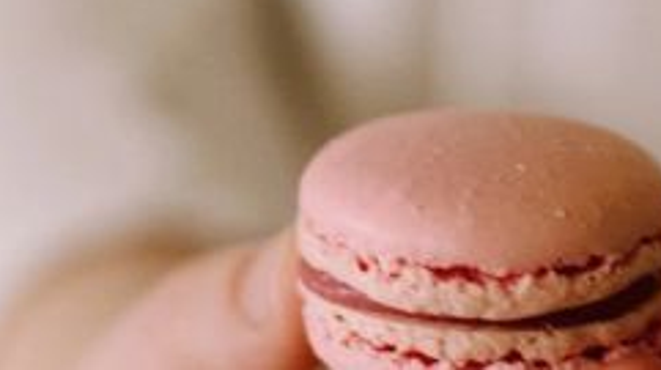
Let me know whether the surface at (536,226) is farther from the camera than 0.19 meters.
Yes
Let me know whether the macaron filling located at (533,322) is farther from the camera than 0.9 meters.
No
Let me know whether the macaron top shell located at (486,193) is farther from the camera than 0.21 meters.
Yes
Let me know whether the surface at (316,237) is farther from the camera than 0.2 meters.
Yes
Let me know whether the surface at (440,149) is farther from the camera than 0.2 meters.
Yes
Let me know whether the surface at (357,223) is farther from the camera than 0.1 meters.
Yes
